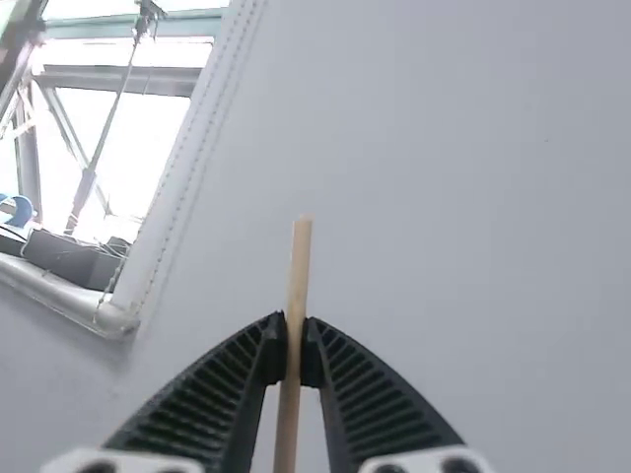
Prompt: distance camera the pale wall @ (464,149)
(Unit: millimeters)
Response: about 396mm

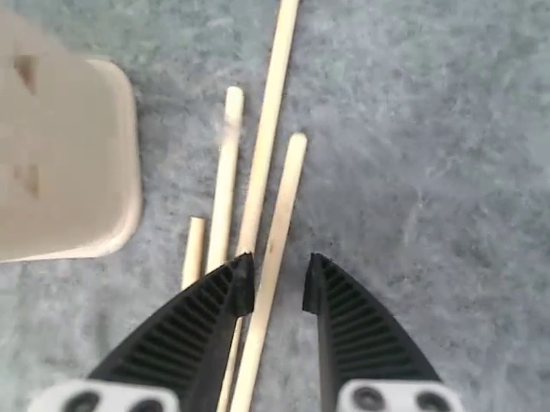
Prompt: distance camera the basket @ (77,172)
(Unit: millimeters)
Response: about 113mm

